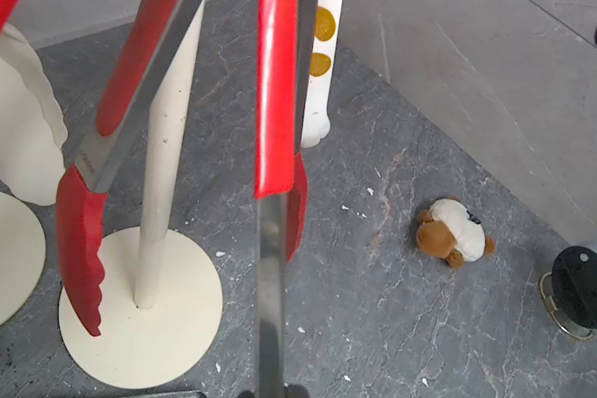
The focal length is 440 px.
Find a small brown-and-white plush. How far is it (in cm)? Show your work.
Pixel: (453, 239)
Edges: (433, 256), (473, 216)
Size in the image = √((473 - 433)² + (256 - 216)²) = 57 px
True size ≈ 6.5 cm
Distance from the camera = focal length · true size / size in the image = 440 · 6.5 / 57 = 50.2 cm
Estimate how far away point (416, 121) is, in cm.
64.1
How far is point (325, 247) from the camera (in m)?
0.476
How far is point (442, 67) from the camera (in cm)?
66.6
